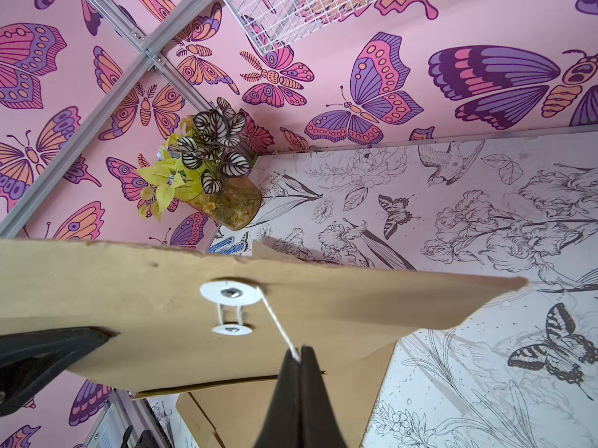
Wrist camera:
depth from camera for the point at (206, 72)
around 66.0 cm
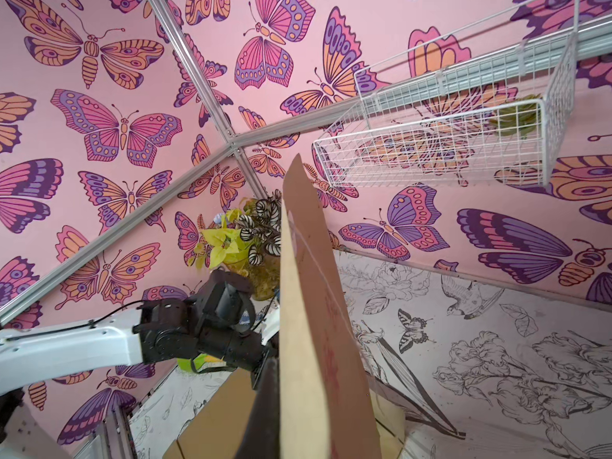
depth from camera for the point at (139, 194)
around 69.6 cm
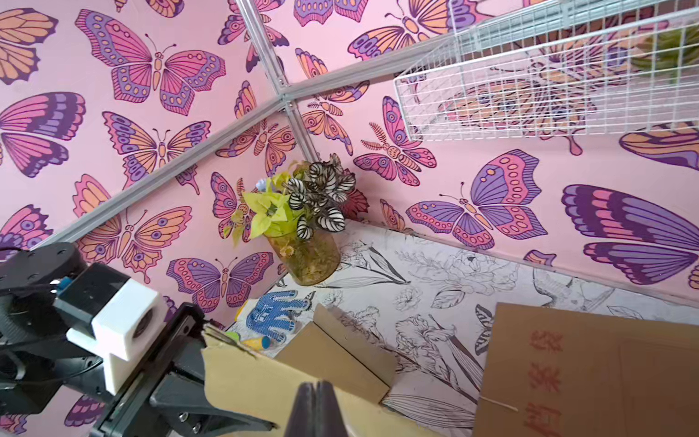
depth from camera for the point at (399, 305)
around 65.5 cm
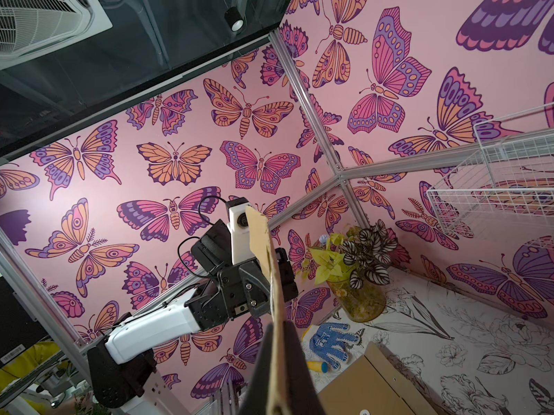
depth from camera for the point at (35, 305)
around 67.5 cm
